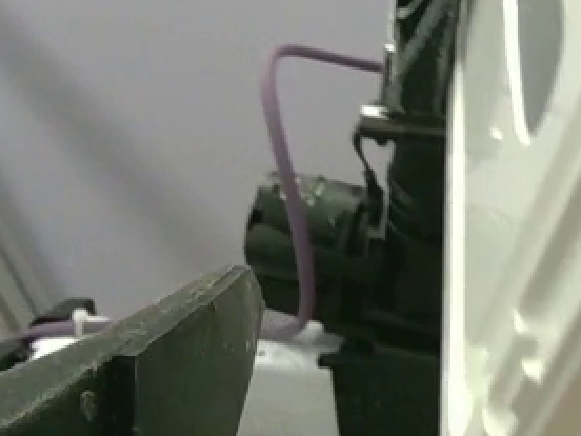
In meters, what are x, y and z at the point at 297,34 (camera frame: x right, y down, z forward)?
(0.008, -0.149, 0.761)

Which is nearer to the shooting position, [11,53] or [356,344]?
[356,344]

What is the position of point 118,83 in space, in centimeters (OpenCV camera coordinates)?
(-13.7, -11.3, 82.0)

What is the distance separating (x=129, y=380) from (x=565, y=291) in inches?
4.04

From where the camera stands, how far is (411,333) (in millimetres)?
458

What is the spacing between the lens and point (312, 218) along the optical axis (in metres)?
0.46

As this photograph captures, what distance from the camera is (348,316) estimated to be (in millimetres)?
471

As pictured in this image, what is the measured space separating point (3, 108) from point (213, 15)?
8.12 inches

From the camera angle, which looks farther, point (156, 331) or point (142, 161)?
point (142, 161)

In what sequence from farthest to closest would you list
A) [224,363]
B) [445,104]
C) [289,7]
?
[289,7] → [445,104] → [224,363]

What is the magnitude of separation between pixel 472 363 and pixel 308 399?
0.24m

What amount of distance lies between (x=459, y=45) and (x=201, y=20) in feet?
1.48

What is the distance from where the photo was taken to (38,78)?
84.1 cm

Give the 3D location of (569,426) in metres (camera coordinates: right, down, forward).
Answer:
(0.062, 0.048, 0.199)

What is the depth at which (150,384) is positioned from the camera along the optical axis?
116 mm

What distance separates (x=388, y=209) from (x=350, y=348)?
7.8cm

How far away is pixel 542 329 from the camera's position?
195mm

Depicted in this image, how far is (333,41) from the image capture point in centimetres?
75.3

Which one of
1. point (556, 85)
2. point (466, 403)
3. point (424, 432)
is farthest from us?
point (424, 432)

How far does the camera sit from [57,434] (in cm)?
9.7

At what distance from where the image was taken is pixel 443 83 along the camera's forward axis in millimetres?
366

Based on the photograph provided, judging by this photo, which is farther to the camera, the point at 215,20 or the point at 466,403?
the point at 215,20

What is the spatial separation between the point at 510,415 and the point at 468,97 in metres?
0.15
